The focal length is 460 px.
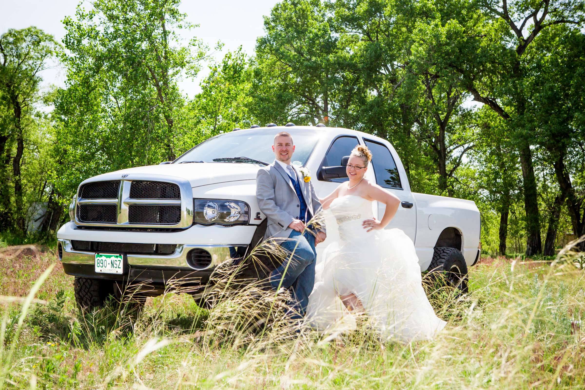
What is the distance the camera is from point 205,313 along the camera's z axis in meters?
4.89

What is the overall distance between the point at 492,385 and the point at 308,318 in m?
2.13

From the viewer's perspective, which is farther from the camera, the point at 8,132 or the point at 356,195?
the point at 8,132

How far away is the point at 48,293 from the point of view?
237 inches

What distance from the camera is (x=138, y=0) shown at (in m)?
17.3

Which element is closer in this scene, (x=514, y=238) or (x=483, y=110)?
(x=483, y=110)

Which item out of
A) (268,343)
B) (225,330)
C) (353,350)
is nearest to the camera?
(268,343)

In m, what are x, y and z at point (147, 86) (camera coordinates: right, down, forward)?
(-4.96, -3.69, 15.70)

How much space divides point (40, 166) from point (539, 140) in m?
29.0

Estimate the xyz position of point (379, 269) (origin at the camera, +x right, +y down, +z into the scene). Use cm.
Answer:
(75, 65, 397)

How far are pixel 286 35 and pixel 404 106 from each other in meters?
7.76

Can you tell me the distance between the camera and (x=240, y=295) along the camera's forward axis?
3066 millimetres

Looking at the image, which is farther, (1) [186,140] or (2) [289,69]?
(2) [289,69]

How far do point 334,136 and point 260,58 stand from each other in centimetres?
2432

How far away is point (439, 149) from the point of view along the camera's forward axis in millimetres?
26203

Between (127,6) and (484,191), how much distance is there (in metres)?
22.1

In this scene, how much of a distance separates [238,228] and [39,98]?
1097 inches

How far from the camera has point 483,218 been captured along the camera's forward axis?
1142 inches

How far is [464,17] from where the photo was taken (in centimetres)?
2011

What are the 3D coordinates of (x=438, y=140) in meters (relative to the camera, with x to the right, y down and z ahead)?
(8.11, -3.04, 25.48)

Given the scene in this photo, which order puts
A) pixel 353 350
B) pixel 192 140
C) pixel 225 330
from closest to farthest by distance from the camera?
pixel 353 350, pixel 225 330, pixel 192 140

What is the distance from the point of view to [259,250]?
3.42m

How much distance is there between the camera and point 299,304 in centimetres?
360
